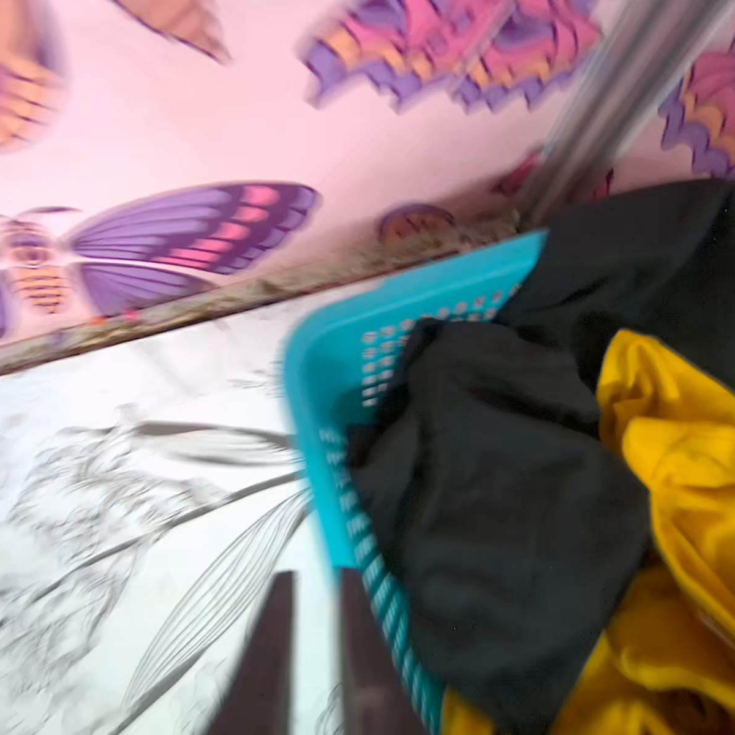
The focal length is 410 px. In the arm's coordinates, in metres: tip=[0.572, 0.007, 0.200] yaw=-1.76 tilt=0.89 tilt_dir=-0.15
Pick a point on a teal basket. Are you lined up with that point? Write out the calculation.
Teal basket: at (328, 358)
Spot straight below the gripper: (327, 576)
Gap right in the picture ~ 0.001 m
Gap up in the picture ~ 0.097 m
Picture right, in the arm's axes = (cos(yaw), sin(yaw)) = (cos(-1.76), sin(-1.76)) = (-0.188, -0.982)
Picture up, in the arm's axes = (-sin(yaw), cos(yaw)) = (0.982, -0.188)
Move = gap right * picture right + gap up * picture up = 0.001 * (-0.188, -0.982) + 0.097 * (0.982, -0.188) = (0.095, -0.019) m
Goal = tip + move = (0.572, 0.007) + (0.095, -0.019) = (0.667, -0.012) m
Distance to move = sqrt(0.095**2 + (-0.019)**2) = 0.097 m
Lined up (within 0.02 m)? 0.097 >= 0.02, so no
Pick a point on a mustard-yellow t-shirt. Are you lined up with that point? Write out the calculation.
Mustard-yellow t-shirt: at (722, 509)
Spot straight below the gripper: (327, 576)
Gap right in the picture ~ 0.182 m
Gap up in the picture ~ 0.030 m
Picture right, in the arm's axes = (cos(yaw), sin(yaw)) = (cos(-1.76), sin(-1.76)) = (-0.188, -0.982)
Picture up, in the arm's axes = (-sin(yaw), cos(yaw)) = (0.982, -0.188)
Move = gap right * picture right + gap up * picture up = 0.182 * (-0.188, -0.982) + 0.030 * (0.982, -0.188) = (-0.005, -0.184) m
Goal = tip + move = (0.572, 0.007) + (-0.005, -0.184) = (0.567, -0.177) m
Distance to move = sqrt((-0.005)**2 + (-0.184)**2) = 0.184 m
Lined up (within 0.02 m)? 0.184 >= 0.02, so no
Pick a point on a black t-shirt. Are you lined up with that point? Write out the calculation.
Black t-shirt: at (501, 476)
Spot straight below the gripper: (327, 576)
Gap right in the picture ~ 0.080 m
Gap up in the picture ~ 0.041 m
Picture right, in the arm's axes = (cos(yaw), sin(yaw)) = (cos(-1.76), sin(-1.76)) = (-0.188, -0.982)
Picture up, in the arm's axes = (-sin(yaw), cos(yaw)) = (0.982, -0.188)
Move = gap right * picture right + gap up * picture up = 0.080 * (-0.188, -0.982) + 0.041 * (0.982, -0.188) = (0.025, -0.086) m
Goal = tip + move = (0.572, 0.007) + (0.025, -0.086) = (0.597, -0.079) m
Distance to move = sqrt(0.025**2 + (-0.086)**2) = 0.090 m
Lined up (within 0.02 m)? 0.090 >= 0.02, so no
